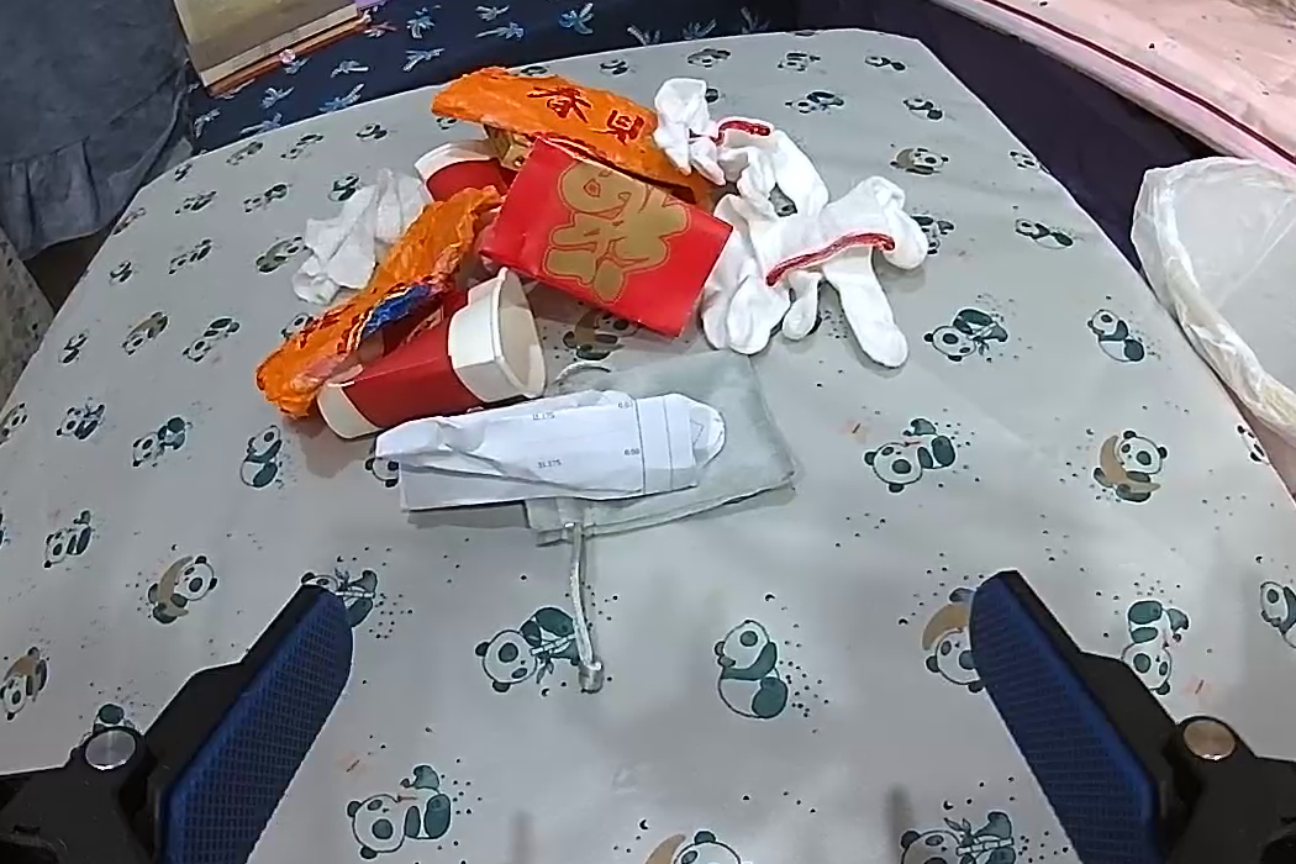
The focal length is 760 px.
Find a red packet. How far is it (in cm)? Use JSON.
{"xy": [579, 225], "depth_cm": 30.4}
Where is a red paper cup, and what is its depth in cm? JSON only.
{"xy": [469, 358], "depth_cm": 26.4}
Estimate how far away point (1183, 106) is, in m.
0.42
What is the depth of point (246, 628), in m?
0.25
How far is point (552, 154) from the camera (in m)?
0.30
